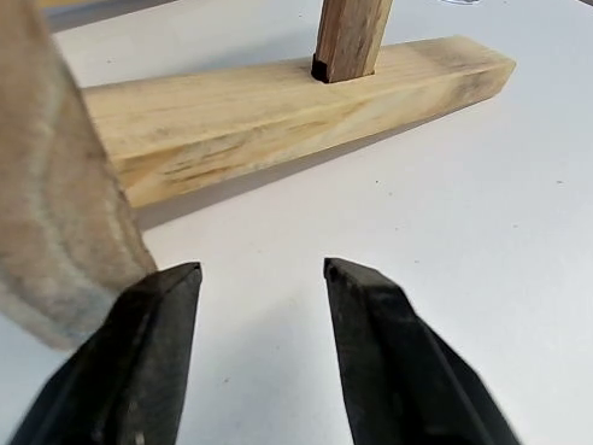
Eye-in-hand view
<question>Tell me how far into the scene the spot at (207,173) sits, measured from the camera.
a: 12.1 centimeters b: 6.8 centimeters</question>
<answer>a</answer>
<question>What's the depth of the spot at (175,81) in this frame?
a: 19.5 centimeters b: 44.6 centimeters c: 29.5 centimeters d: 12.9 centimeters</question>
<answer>d</answer>
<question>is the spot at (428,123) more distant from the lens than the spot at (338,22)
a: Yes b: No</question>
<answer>a</answer>
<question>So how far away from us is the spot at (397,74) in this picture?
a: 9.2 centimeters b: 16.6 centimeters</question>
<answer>b</answer>
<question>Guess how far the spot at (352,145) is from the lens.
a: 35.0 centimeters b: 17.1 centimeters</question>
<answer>b</answer>
